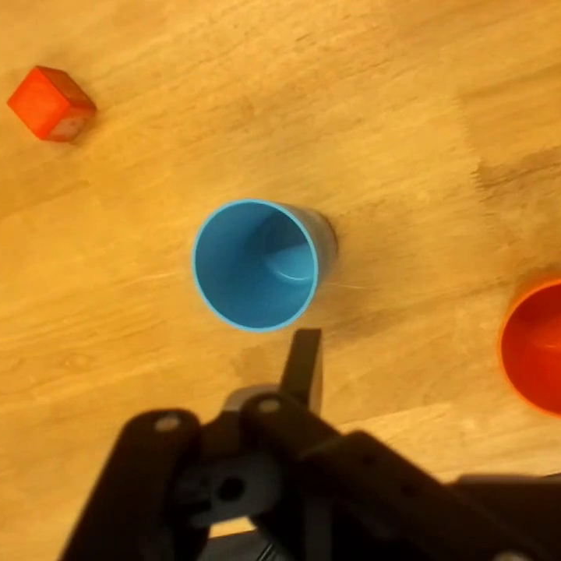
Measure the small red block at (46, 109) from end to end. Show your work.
Actual size ≈ 4.7 cm
Opposite edges: (27, 129), (75, 81)
Size in pixels = √((75 - 27)² + (129 - 81)²) = 68 px
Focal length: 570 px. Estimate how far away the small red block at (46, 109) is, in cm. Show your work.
Distance = focal length · actual size / size in pixels = 570 · 4.7 / 68 = 39.4 cm
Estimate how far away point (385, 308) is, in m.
0.40
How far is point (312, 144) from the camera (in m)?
0.39
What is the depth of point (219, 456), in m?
0.11
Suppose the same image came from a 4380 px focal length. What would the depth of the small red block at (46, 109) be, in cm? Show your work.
Distance = focal length · actual size / size in pixels = 4380 · 4.7 / 68 = 302.7 cm
